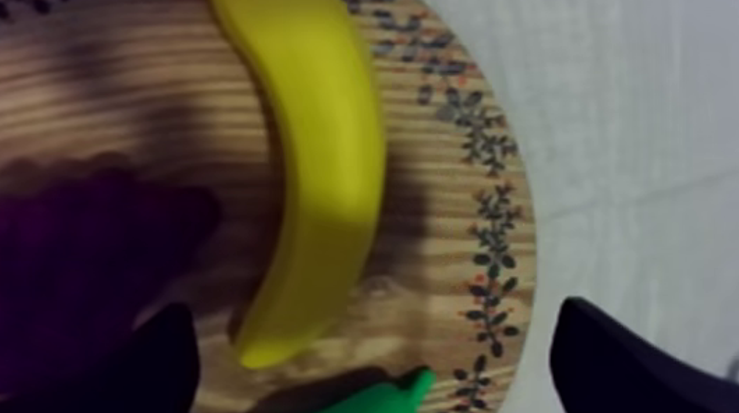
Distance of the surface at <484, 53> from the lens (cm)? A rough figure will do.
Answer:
Close to 23 cm.
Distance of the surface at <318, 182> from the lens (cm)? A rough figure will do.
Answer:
Close to 18 cm.
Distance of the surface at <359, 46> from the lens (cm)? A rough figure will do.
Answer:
Close to 18 cm.
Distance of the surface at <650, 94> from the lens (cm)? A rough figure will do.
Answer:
Close to 26 cm.
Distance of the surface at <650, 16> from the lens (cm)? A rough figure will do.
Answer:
Close to 25 cm.
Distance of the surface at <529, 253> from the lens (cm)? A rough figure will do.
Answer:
Close to 24 cm.
